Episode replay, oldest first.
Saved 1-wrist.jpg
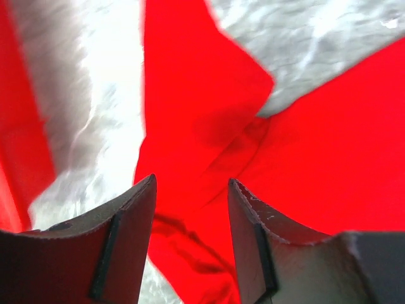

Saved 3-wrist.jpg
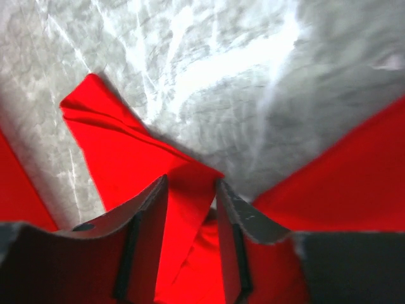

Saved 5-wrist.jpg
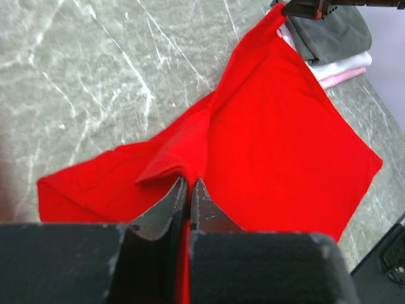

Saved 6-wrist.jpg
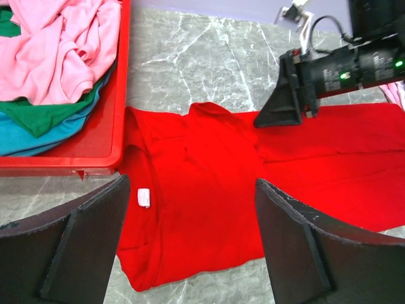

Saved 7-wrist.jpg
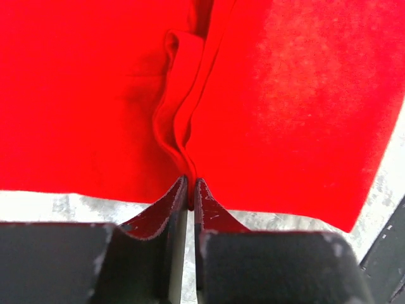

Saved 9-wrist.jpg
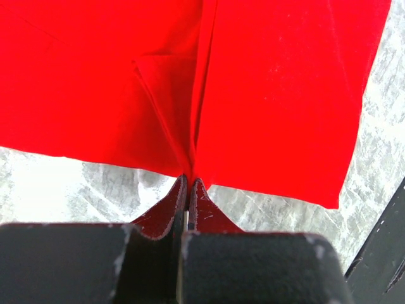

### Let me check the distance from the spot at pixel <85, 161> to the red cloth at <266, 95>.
about 6.2 in

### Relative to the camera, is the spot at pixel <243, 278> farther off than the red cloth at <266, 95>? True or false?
false

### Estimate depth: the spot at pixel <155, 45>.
about 7.5 in

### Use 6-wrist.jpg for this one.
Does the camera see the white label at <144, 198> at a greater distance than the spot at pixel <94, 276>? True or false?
true

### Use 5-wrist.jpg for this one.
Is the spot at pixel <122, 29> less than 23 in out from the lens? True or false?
true

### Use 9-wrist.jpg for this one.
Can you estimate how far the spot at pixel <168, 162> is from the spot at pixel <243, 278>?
about 7.0 in

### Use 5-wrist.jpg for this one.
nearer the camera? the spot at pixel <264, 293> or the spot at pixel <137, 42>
the spot at pixel <264, 293>

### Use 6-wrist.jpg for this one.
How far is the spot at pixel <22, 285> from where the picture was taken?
about 2.5 in

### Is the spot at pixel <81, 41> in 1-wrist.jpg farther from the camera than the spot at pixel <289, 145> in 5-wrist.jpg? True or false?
false

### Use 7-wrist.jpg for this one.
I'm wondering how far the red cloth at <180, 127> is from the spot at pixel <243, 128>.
about 1.7 in

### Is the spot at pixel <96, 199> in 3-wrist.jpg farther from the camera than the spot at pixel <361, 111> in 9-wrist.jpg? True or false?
false

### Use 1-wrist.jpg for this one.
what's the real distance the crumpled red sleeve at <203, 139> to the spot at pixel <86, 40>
about 4.7 in

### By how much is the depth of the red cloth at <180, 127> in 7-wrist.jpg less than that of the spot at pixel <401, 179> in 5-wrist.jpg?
17.4 in

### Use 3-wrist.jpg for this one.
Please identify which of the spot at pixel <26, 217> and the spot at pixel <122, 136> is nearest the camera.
the spot at pixel <122, 136>

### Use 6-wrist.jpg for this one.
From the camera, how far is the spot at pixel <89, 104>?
about 15.1 in

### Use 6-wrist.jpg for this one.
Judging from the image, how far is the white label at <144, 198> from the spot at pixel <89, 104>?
about 6.7 in

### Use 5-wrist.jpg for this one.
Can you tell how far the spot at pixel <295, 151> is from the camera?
about 19.5 in

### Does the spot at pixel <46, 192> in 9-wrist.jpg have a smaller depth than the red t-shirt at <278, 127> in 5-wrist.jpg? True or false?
true

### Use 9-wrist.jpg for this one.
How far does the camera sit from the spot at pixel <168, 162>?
about 8.0 in

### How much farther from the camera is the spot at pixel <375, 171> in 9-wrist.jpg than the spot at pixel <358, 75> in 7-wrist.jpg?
4.3 in

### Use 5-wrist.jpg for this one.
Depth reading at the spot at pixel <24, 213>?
about 11.9 in

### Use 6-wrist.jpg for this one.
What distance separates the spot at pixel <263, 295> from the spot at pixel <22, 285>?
about 13.9 in

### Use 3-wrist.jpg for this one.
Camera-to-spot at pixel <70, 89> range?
about 6.8 in

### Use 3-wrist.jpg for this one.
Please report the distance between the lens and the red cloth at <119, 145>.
about 6.5 in

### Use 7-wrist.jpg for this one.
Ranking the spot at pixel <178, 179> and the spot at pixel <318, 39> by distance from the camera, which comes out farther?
the spot at pixel <318, 39>

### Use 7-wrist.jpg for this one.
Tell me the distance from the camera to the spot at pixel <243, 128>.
about 6.7 in

